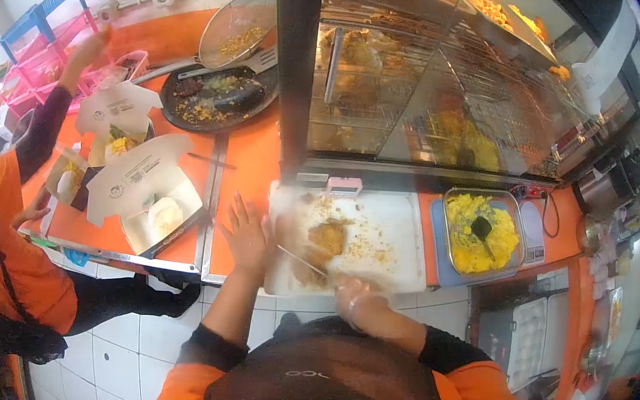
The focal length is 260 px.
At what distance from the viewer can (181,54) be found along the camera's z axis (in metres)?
0.868

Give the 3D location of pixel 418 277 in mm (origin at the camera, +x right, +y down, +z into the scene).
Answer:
(220, 171, 518)

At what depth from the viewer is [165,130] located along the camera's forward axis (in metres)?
0.543

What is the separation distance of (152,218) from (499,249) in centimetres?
82.0

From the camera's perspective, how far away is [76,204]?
0.441 m

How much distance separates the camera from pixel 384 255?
1.729ft

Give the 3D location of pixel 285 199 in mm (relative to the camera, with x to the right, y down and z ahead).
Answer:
(-74, -2, 540)

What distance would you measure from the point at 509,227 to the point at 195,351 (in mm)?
778

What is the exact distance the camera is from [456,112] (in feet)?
2.002

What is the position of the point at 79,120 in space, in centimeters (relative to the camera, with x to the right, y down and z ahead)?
(-64.1, -21.2, 43.0)

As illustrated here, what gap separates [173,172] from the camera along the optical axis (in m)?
0.493

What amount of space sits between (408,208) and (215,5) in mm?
868

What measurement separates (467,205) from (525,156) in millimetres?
275

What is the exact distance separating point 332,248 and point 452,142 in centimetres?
45.3

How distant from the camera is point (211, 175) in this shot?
55.2cm

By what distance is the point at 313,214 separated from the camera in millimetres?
533

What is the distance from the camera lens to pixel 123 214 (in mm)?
426
